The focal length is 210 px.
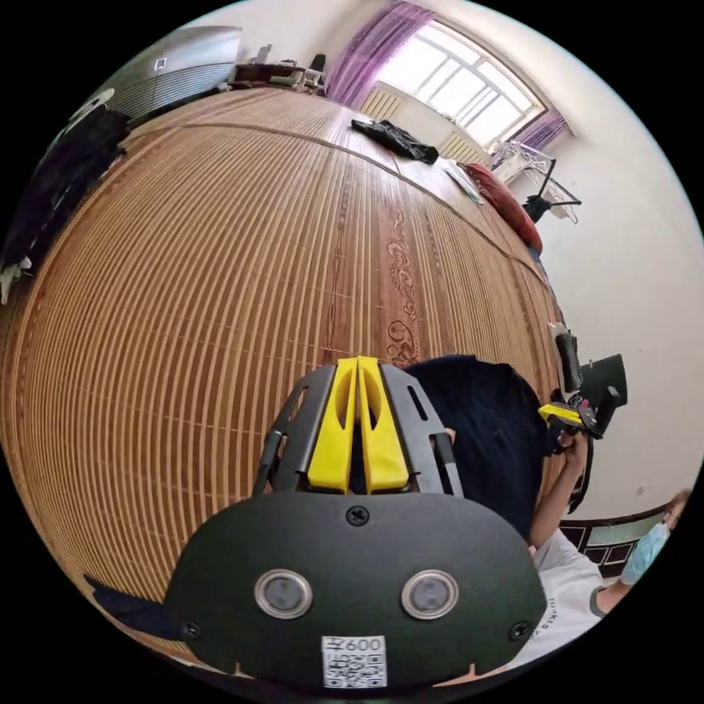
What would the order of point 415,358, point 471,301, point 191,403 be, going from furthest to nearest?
point 471,301 → point 415,358 → point 191,403

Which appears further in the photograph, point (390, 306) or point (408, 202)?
point (408, 202)

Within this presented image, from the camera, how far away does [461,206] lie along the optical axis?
64.2cm

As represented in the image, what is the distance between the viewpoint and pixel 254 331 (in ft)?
0.72

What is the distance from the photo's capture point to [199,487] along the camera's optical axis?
0.15 m

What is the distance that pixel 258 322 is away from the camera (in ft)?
0.73

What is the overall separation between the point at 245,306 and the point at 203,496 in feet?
0.70

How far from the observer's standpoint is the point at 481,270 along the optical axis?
1.689ft

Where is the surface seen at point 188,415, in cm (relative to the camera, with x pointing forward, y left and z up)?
(16.3, 16.7, -5.7)

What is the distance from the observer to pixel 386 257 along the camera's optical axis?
1.136 ft

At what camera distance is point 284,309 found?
0.793ft

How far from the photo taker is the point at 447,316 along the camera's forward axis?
377 millimetres

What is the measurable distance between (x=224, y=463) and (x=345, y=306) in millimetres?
241

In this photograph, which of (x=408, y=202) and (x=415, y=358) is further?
(x=408, y=202)

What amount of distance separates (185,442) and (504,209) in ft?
5.62

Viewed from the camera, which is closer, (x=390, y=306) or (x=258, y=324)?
(x=258, y=324)

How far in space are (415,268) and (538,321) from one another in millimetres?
671

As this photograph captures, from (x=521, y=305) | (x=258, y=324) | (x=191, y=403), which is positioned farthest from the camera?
(x=521, y=305)

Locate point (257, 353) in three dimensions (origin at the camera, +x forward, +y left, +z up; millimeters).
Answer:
(214, 109, 6)

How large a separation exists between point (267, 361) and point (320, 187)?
14.37 inches

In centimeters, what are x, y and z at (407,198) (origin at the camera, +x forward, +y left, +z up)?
(45.6, -14.1, 43.5)

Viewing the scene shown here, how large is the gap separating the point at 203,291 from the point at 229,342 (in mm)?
75

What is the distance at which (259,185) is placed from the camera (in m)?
0.27
